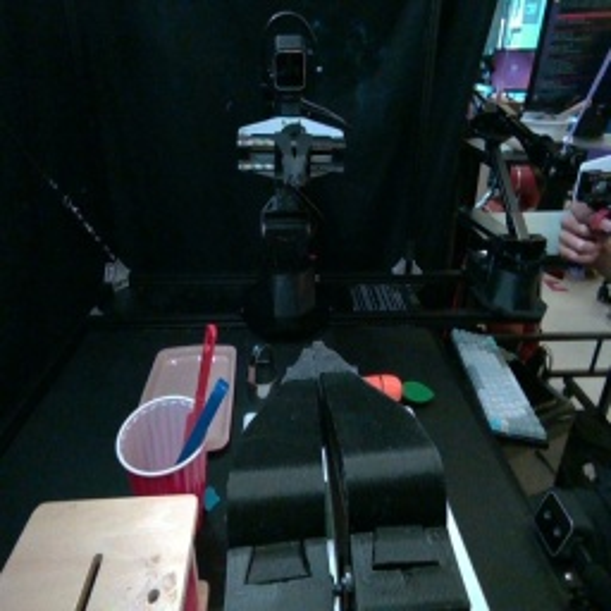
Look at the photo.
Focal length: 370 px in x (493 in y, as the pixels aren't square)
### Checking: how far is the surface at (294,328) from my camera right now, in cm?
That's 72.6 centimetres.

